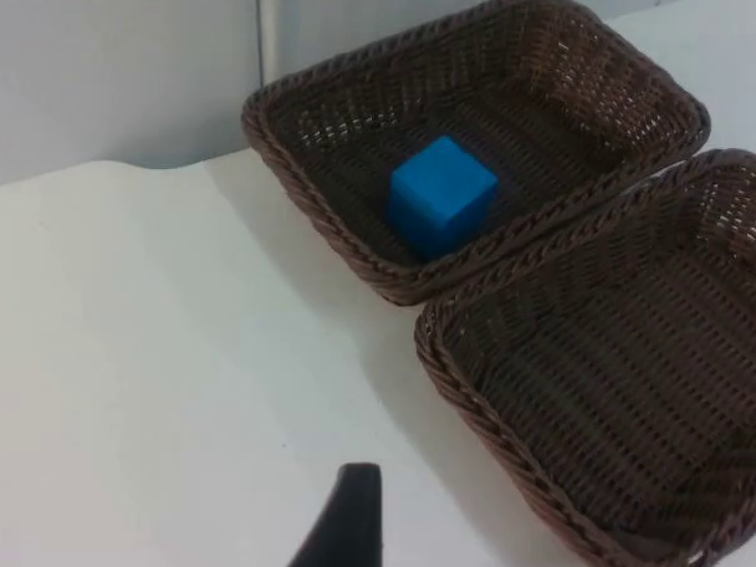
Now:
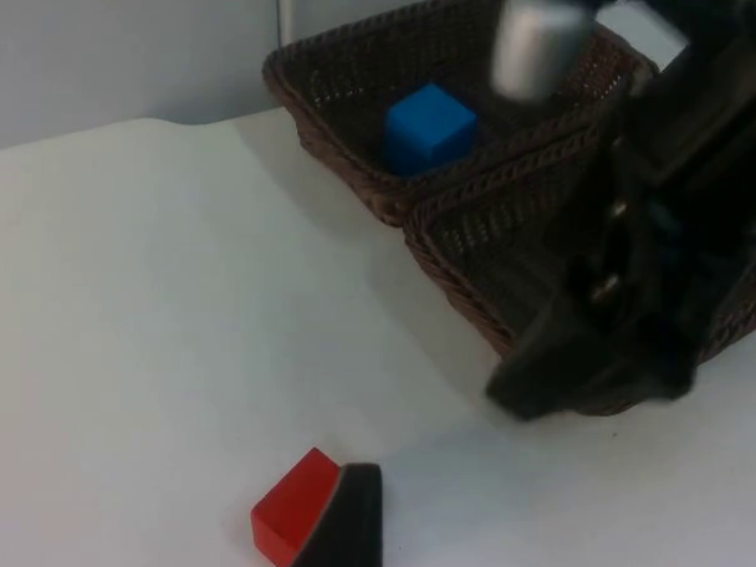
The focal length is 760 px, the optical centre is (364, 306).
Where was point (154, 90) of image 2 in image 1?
[113, 129]
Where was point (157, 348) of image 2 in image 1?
[118, 478]
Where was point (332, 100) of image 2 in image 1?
[325, 142]
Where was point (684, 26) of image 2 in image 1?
moved
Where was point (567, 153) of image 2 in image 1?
[606, 228]
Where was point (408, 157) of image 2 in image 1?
[416, 225]
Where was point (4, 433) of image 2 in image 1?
out of view
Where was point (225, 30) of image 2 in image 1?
[196, 60]
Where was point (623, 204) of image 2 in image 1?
moved
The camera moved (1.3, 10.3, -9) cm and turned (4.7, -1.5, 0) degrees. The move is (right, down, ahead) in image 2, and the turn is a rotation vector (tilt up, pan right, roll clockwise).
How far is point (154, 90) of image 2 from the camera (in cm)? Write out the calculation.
Same point in image 1: (113, 129)
Lens distortion: small
Corrected for the turn = (113, 129) rotated by (-4.7, 1.5, 0) degrees = (139, 195)
Parallax in y = 195 − 90 = 105 px
Pixels from centre = 195 − 306 = -111 px
Depth = (focal length × move down − pixels from centre × move ahead) / parallax = (760 × 10.3 − (-111) × (-9)) / 105 = (7828 − 999) / 105 = 6829 / 105 = 65.0 cm
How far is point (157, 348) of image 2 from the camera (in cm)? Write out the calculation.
Same point in image 1: (118, 478)
Lens distortion: small
Corrected for the turn = (118, 478) rotated by (-4.7, 1.5, 0) degrees = (135, 543)
Parallax in y = 543 − 348 = 195 px
Pixels from centre = 543 − 306 = 237 px
Depth = (focal length × move down − pixels from centre × move ahead) / parallax = (760 × 10.3 − 237 × (-9)) / 195 = (7828 − (-2133)) / 195 = 9961 / 195 = 51.1 cm
